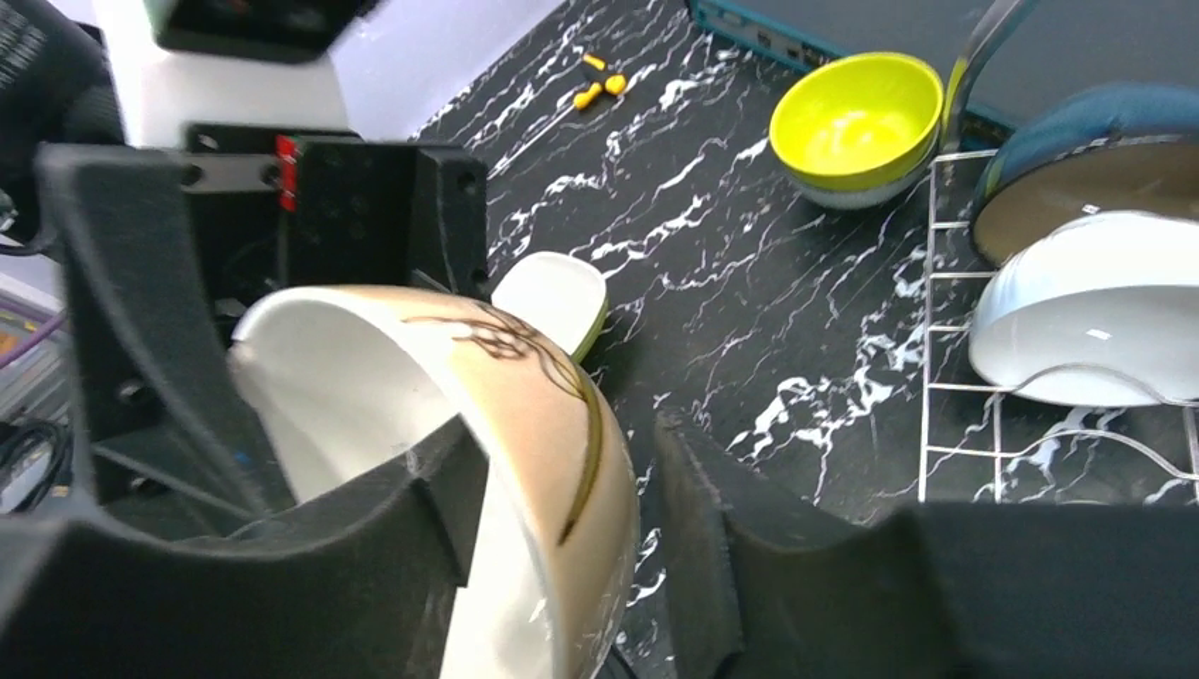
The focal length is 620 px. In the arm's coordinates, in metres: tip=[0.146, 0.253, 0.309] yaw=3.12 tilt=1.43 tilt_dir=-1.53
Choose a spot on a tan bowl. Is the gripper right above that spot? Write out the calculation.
Tan bowl: at (359, 361)
Where the gripper would land: (568, 418)
Error right in the image ≈ -0.048 m
Error up in the image ≈ 0.016 m
Image right, in the arm's axes = (cos(yaw), sin(yaw)) = (cos(3.12), sin(3.12)) = (-1.000, 0.022)
Image up, in the arm's axes = (-sin(yaw), cos(yaw)) = (-0.022, -1.000)
Move = error right × image right + error up × image up = -0.048 × (-1.000, 0.022) + 0.016 × (-0.022, -1.000) = (0.048, -0.017) m
Goal = tip + move = (0.146, 0.253) + (0.048, -0.017) = (0.194, 0.236) m
Distance to move = √(0.048² + (-0.017)²) = 0.051 m
Lined up (within 0.02 m)? 0.051 ≥ 0.02, so no
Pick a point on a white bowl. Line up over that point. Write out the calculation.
White bowl: at (1085, 324)
Where the gripper would land: (568, 418)
Error right in the image ≈ 0.185 m
Error up in the image ≈ 0.099 m
Image right, in the arm's axes = (cos(yaw), sin(yaw)) = (cos(3.12), sin(3.12)) = (-1.000, 0.022)
Image up, in the arm's axes = (-sin(yaw), cos(yaw)) = (-0.022, -1.000)
Move = error right × image right + error up × image up = 0.185 × (-1.000, 0.022) + 0.099 × (-0.022, -1.000) = (-0.187, -0.095) m
Goal = tip + move = (0.146, 0.253) + (-0.187, -0.095) = (-0.041, 0.158) m
Distance to move = √((-0.187)² + (-0.095)²) = 0.210 m
Lined up already (within 0.02 m)? 0.210 ≥ 0.02, so no
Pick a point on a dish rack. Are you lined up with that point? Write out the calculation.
Dish rack: at (1042, 453)
Where the gripper would land: (568, 418)
Error right in the image ≈ 0.171 m
Error up in the image ≈ 0.066 m, after correcting for the viewing angle (in raw pixels, the point is below the landing spot)
Image right, in the arm's axes = (cos(yaw), sin(yaw)) = (cos(3.12), sin(3.12)) = (-1.000, 0.022)
Image up, in the arm's axes = (-sin(yaw), cos(yaw)) = (-0.022, -1.000)
Move = error right × image right + error up × image up = 0.171 × (-1.000, 0.022) + 0.066 × (-0.022, -1.000) = (-0.172, -0.062) m
Goal = tip + move = (0.146, 0.253) + (-0.172, -0.062) = (-0.026, 0.191) m
Distance to move = √((-0.172)² + (-0.062)²) = 0.183 m
Lined up (within 0.02 m)? 0.183 ≥ 0.02, so no
